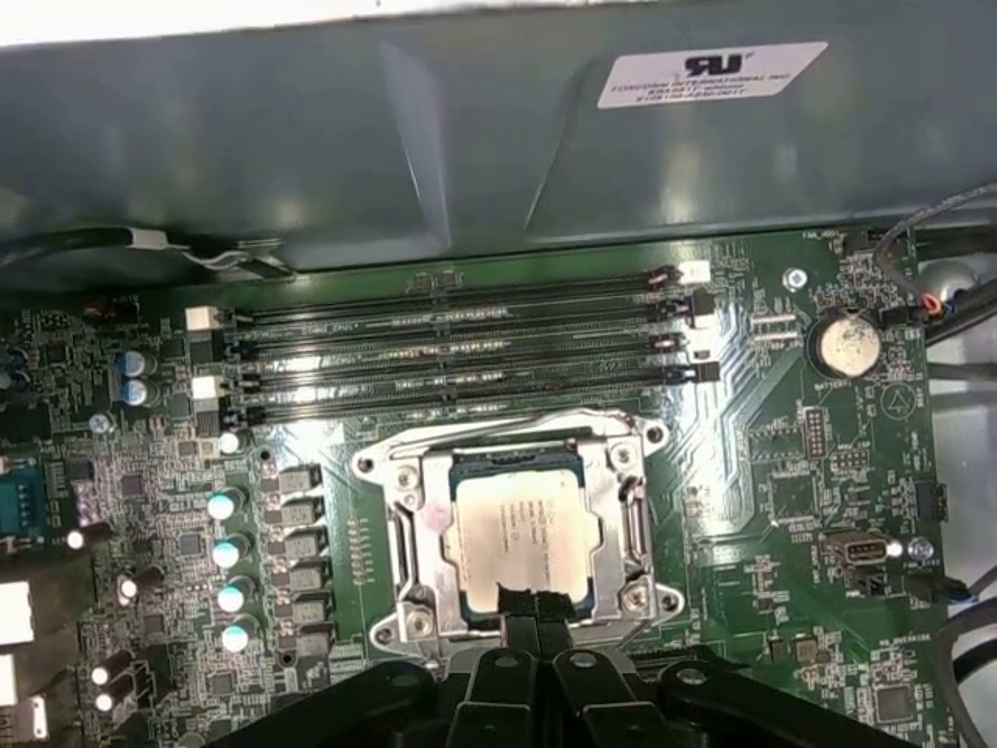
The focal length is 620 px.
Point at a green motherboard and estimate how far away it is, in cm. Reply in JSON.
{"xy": [778, 515], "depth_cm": 20.7}
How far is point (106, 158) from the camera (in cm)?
10.6
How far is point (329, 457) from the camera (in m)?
0.200
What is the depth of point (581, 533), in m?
0.196
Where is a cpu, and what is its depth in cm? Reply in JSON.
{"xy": [521, 522], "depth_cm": 19.5}
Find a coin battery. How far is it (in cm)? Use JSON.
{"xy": [846, 343], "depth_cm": 20.1}
